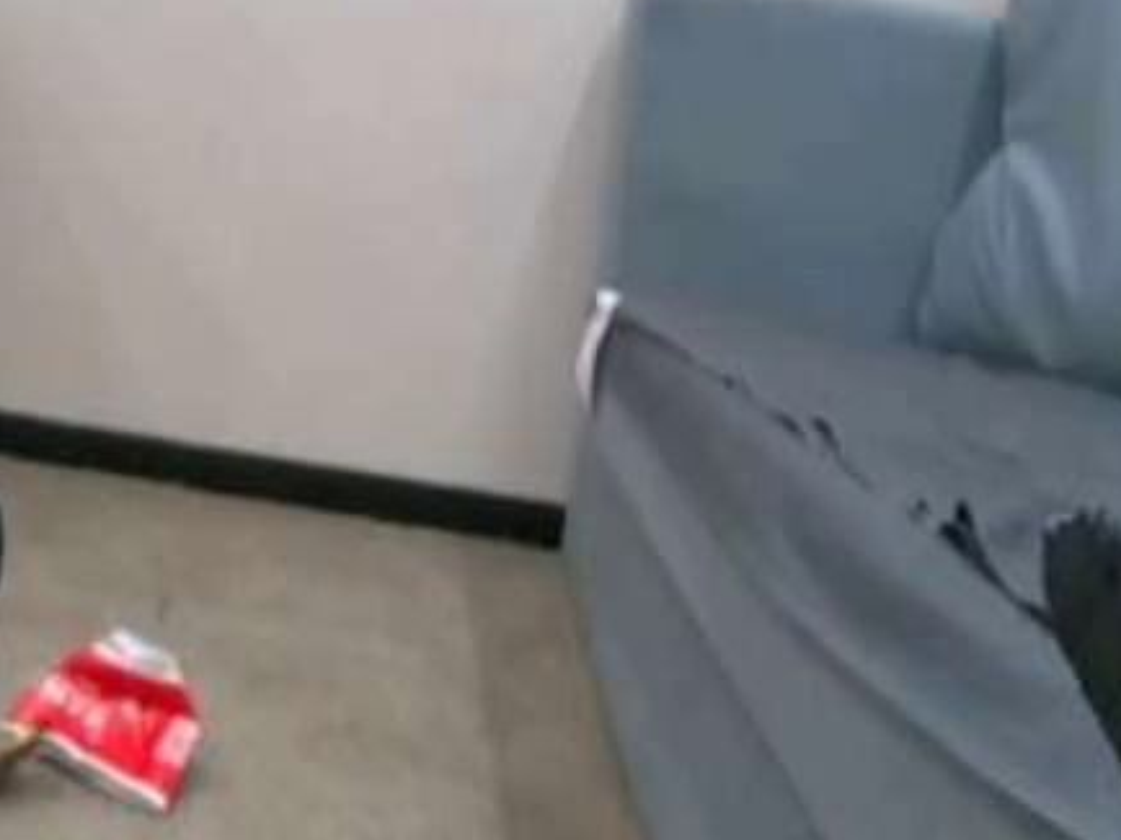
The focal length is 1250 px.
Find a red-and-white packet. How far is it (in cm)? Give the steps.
Position in the image: (109, 724)
Edges: (45, 675), (196, 750)
Size in the image = sqrt((196 - 45)**2 + (750 - 675)**2) = 169 px
True size ~ 14.5 cm
Distance = focal length * true size / size in the image = 1250 * 14.5 / 169 = 107.2 cm
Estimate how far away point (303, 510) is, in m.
1.673
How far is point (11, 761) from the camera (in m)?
0.966
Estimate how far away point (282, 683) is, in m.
1.208
